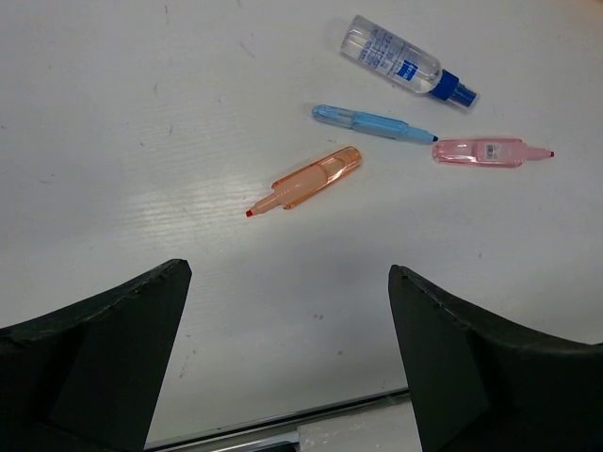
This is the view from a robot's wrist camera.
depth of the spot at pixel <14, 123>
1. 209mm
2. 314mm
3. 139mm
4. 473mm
2
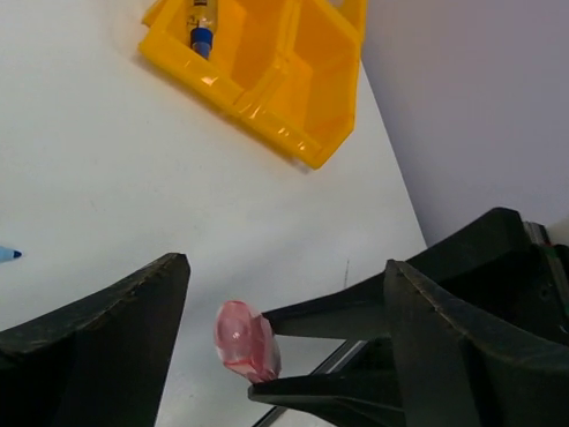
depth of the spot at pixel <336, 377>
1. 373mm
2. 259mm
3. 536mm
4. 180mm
4
